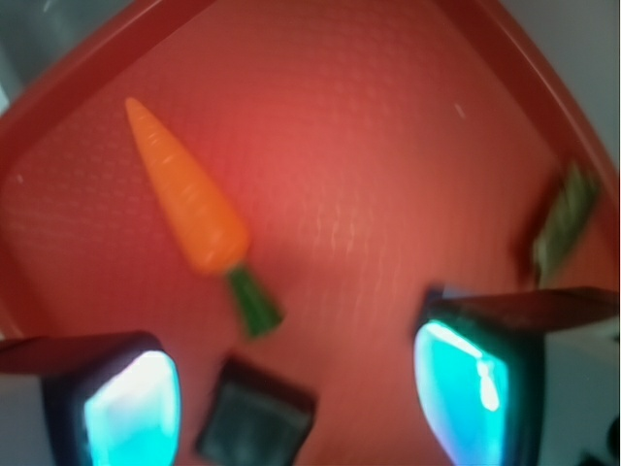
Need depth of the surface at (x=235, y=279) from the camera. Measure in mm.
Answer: It's about 165 mm away.
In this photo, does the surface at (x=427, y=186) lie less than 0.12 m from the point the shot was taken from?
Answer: No
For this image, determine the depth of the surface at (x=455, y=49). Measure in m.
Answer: I'd estimate 0.172 m.
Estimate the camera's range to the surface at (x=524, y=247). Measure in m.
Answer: 0.166 m or so.
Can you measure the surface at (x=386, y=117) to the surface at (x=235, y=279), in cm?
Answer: ~11.8 cm
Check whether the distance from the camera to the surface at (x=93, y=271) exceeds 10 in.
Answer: No
